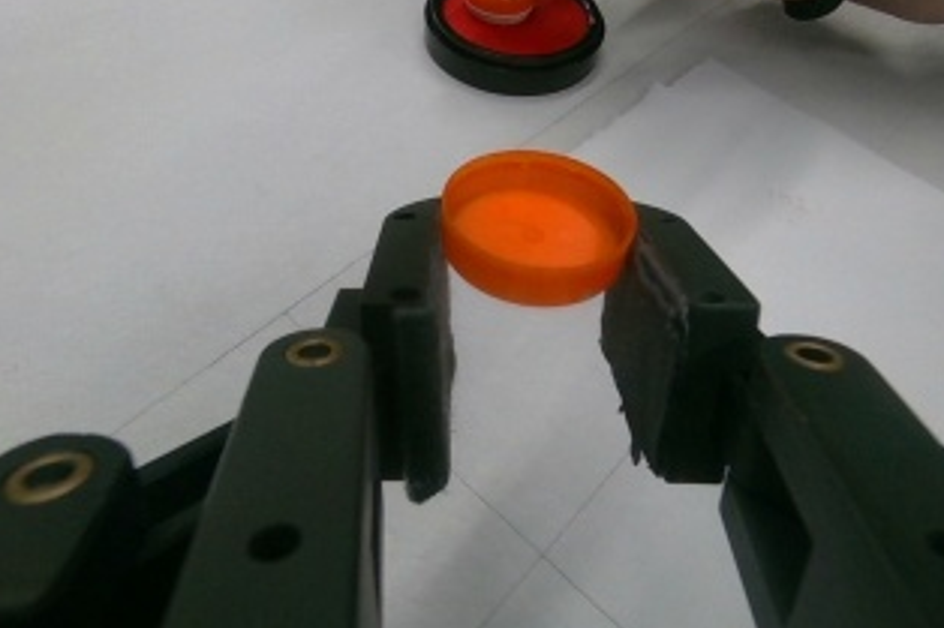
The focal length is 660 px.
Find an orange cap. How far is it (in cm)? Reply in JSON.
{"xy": [539, 226], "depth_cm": 11.1}
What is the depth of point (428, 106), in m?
0.232
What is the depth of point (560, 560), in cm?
14.7
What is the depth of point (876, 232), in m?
0.217
